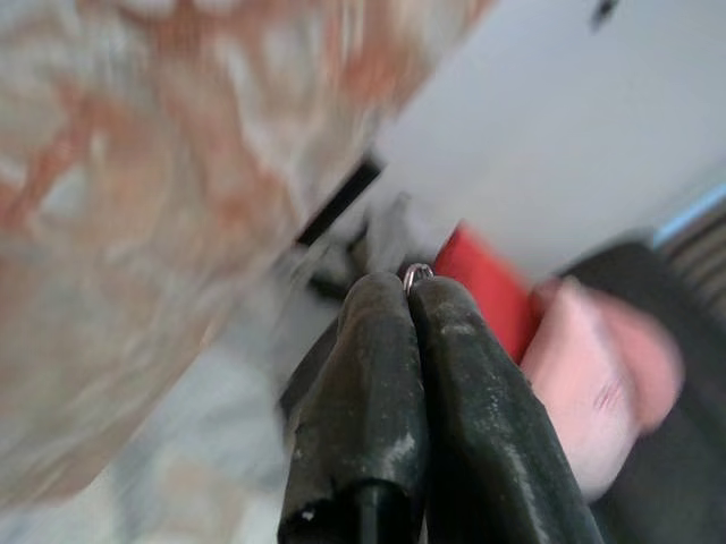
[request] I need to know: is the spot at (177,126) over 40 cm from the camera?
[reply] No
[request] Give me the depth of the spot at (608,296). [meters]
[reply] About 0.879 m.
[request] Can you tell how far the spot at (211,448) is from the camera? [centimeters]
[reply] Depth: 85.4 cm.
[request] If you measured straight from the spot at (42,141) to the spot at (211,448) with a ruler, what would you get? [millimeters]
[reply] It's about 765 mm.
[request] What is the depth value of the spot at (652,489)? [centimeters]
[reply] Looks like 83.0 cm.
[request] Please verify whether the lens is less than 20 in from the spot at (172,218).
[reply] Yes
